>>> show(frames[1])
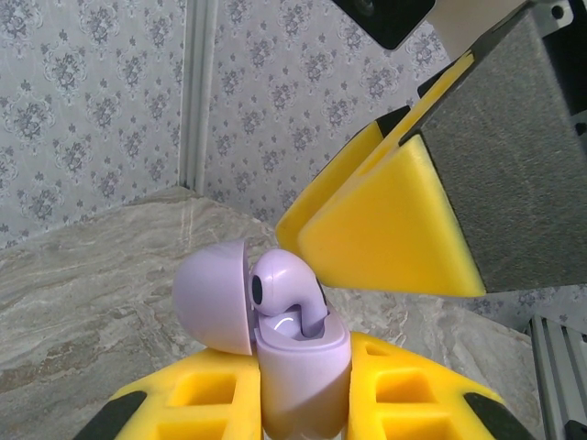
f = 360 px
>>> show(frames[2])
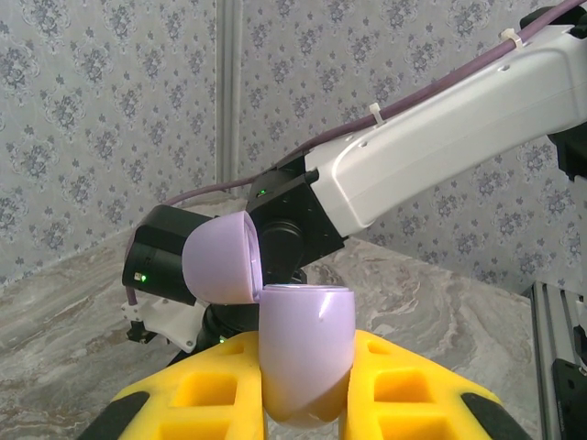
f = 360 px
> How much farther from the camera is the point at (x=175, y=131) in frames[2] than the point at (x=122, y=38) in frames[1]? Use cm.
19.7 centimeters
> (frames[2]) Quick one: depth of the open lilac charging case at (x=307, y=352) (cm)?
6.8 centimeters
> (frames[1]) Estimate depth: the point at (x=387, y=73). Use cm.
59.4 centimeters
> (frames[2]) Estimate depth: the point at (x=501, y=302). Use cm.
61.2 centimeters
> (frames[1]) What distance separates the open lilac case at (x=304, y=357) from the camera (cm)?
6.8 centimeters
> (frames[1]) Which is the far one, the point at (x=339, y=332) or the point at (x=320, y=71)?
The point at (x=320, y=71)
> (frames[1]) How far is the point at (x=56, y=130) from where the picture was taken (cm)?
53.0 centimeters
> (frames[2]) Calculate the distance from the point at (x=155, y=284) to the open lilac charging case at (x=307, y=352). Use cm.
22.2 centimeters
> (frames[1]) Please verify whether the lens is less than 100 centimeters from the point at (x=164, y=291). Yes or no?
Yes
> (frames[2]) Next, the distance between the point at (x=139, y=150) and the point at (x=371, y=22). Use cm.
50.5 centimeters
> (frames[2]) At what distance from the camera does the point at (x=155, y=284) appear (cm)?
26.4 centimeters
